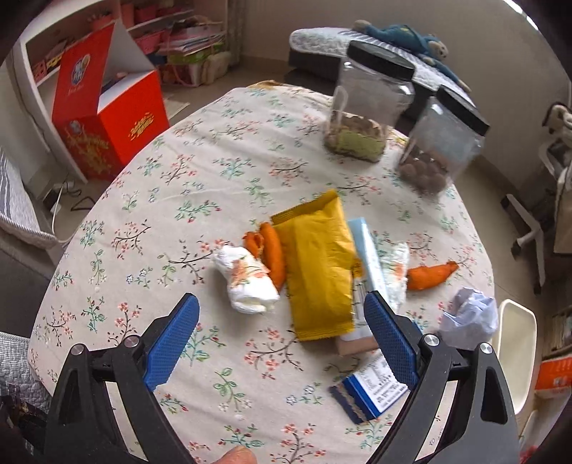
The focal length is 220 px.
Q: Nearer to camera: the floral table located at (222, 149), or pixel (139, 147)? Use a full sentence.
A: When the floral table located at (222, 149) and pixel (139, 147) are compared by distance to the camera, the closer is the floral table located at (222, 149).
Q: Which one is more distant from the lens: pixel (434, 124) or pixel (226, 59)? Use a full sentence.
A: Of pixel (434, 124) and pixel (226, 59), the more remote from the camera is pixel (226, 59).
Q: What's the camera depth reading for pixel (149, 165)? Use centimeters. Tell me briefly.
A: Pixel (149, 165) is at a depth of 26.5 centimeters.
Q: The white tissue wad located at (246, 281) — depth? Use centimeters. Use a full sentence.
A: Judging by eye, the white tissue wad located at (246, 281) is 16.8 centimeters from the camera.
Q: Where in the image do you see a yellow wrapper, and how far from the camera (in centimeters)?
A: (315, 263), 18.4 centimeters
